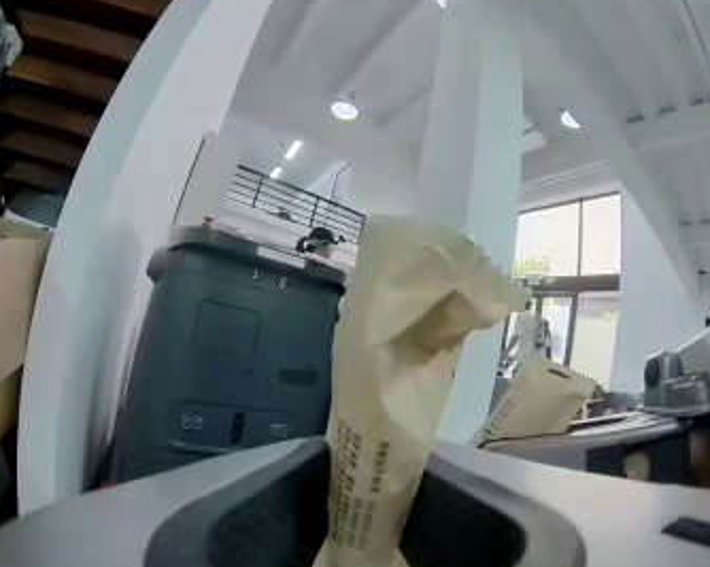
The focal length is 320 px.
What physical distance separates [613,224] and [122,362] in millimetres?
6753

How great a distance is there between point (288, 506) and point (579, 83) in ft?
6.796

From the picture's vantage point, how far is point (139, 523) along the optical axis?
0.151 feet

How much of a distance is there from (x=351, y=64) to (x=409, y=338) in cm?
578.6

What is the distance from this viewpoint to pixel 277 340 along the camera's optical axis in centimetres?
82.4

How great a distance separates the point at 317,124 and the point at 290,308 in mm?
5468

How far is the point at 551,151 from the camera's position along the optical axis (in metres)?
4.876

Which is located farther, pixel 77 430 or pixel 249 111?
pixel 249 111

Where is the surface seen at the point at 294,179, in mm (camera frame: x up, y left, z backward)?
(2010, 1167, -5938)

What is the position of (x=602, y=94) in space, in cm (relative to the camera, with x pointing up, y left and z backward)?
(111.5, -147.0, -145.3)

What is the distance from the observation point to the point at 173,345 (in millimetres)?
699

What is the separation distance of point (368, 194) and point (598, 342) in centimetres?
495.7

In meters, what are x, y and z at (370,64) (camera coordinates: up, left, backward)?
(3.530, -0.263, -4.554)

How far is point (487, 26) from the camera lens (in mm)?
847

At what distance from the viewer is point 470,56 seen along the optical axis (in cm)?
86.0

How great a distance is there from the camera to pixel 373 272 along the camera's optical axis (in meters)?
0.076

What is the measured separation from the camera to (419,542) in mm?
74

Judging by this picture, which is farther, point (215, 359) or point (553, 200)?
point (553, 200)

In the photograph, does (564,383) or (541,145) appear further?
(541,145)

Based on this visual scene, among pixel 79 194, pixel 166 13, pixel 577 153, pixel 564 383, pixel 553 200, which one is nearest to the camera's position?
pixel 564 383

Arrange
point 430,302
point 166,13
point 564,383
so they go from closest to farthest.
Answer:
point 430,302 → point 564,383 → point 166,13

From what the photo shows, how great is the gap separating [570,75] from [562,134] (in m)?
4.143

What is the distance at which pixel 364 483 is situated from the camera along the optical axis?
7.2 centimetres
